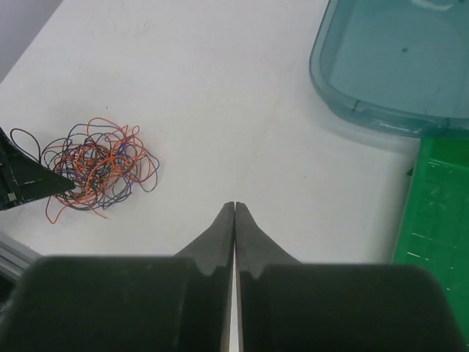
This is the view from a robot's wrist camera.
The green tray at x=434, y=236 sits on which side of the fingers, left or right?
right
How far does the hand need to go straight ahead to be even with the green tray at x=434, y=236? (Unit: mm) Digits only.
85
